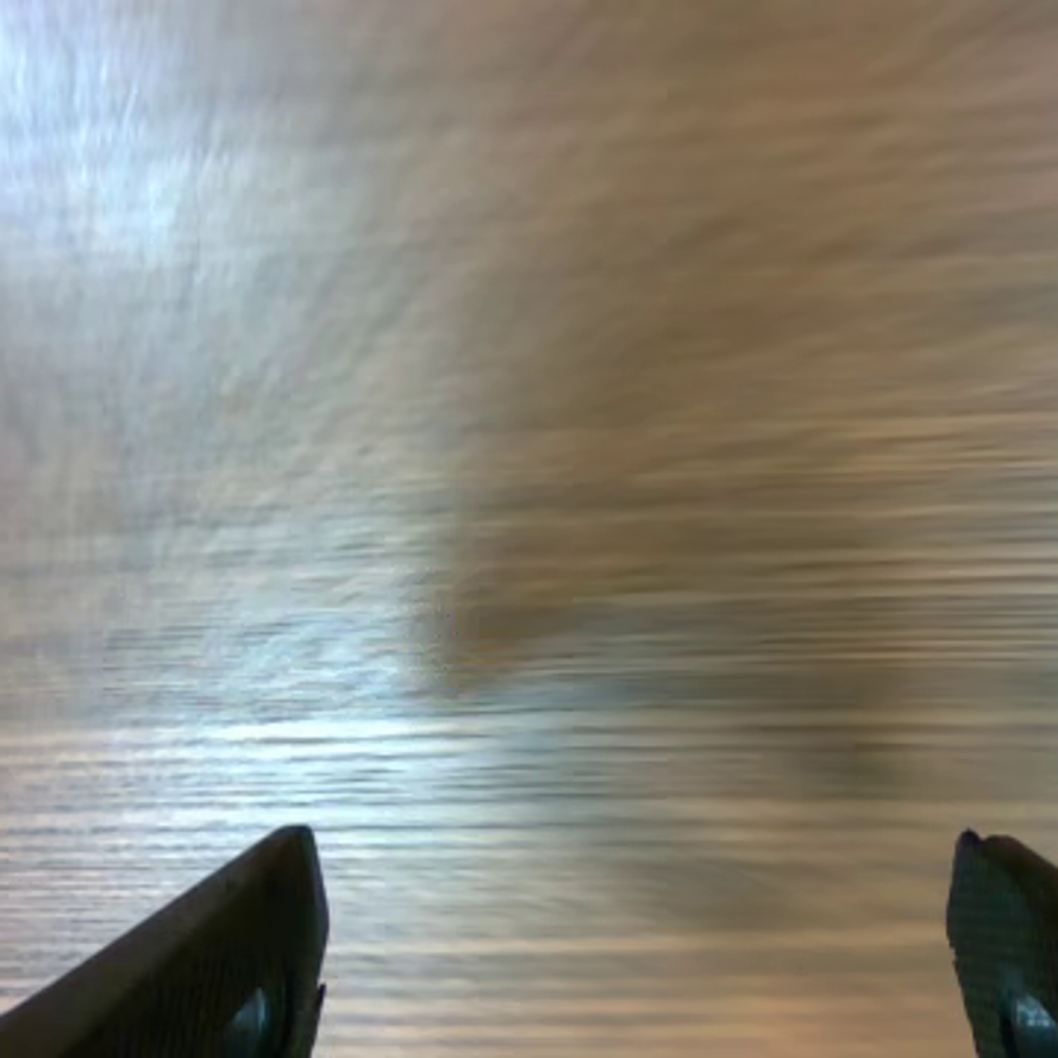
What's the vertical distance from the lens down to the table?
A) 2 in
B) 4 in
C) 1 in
B) 4 in
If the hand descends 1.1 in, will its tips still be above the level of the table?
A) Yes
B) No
B) No
